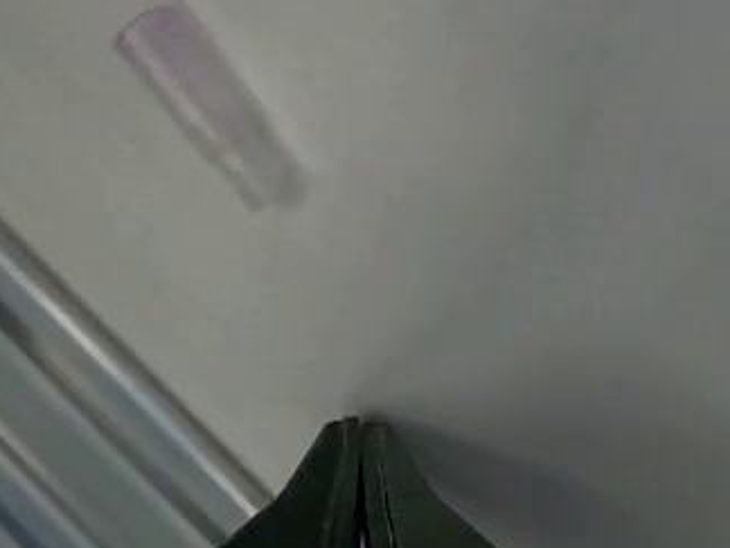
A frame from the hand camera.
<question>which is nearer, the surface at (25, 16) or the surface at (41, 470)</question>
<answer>The surface at (25, 16), by the look of it.</answer>
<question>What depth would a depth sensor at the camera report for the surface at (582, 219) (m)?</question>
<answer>Depth: 0.120 meters.</answer>
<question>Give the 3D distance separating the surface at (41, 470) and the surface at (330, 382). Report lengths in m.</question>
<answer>They're about 0.081 meters apart.</answer>
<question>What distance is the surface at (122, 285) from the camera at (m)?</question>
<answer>0.163 meters or so.</answer>
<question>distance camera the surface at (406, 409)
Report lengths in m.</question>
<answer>It's 0.145 meters away.</answer>
